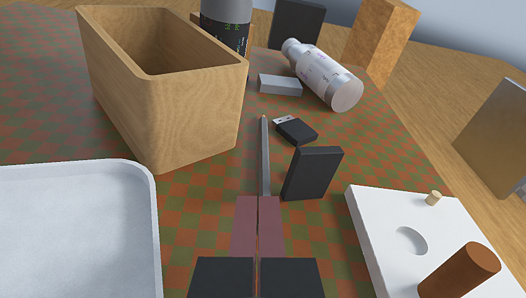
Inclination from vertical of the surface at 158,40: 0°
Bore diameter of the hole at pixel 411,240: 0.023m
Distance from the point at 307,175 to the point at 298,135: 0.082m
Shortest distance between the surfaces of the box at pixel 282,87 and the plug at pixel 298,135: 0.054m
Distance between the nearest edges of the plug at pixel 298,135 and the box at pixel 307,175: 0.056m
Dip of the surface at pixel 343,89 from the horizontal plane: 90°
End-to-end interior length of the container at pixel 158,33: 0.131m
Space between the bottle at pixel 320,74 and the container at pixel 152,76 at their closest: 0.134m
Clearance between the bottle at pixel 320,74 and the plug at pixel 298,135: 0.053m
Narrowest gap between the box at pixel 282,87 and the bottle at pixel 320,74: 0.007m
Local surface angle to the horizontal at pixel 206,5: 90°
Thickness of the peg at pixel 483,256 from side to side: 0.017m
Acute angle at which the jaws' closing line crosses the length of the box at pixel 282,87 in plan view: 8°
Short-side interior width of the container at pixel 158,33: 0.073m
